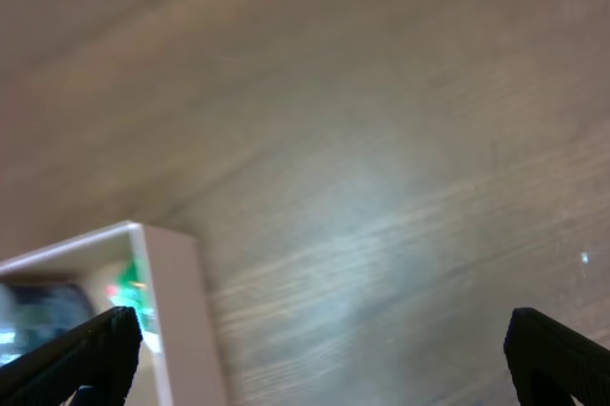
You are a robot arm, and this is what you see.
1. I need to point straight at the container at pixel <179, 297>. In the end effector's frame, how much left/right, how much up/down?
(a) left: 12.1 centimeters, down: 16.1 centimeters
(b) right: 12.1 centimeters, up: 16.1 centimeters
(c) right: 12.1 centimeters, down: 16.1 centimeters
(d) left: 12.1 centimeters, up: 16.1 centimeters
a
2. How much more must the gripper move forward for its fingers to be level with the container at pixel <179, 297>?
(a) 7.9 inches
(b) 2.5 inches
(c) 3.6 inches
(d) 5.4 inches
a
